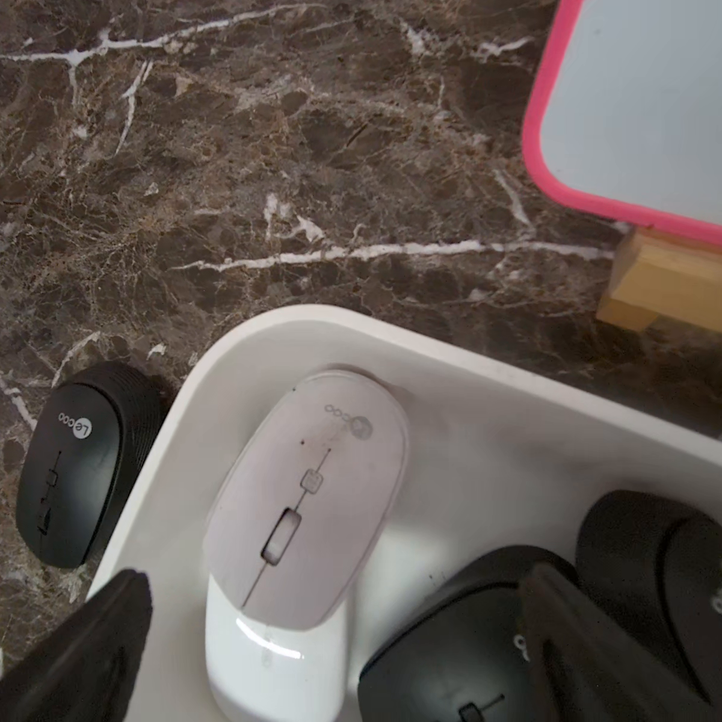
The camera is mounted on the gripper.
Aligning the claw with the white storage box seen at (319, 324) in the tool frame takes 0.4 centimeters to the left and 3.5 centimeters up.
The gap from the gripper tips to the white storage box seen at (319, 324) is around 8.0 centimeters.
